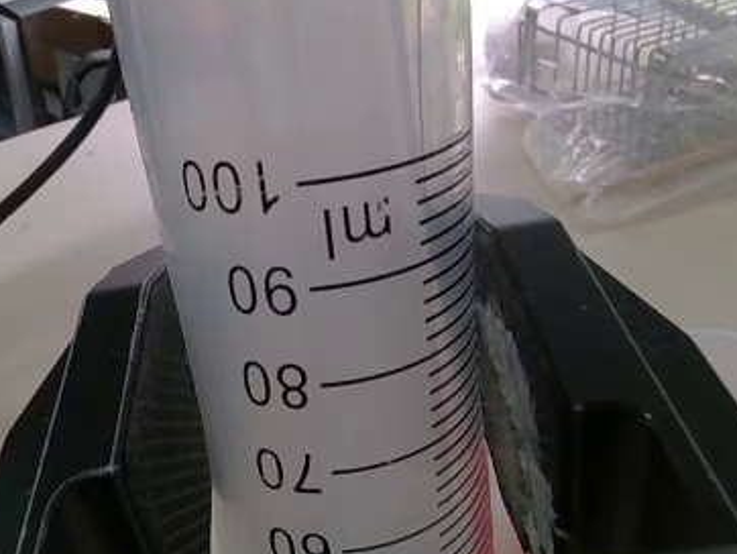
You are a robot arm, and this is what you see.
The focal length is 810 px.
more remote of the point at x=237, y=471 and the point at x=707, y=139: point at x=707, y=139
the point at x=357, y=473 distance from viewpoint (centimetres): 8
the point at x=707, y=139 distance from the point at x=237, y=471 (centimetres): 43
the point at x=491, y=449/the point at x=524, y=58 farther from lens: point at x=524, y=58
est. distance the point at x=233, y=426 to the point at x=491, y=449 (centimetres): 3
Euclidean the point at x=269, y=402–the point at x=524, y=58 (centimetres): 47
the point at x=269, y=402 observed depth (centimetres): 8
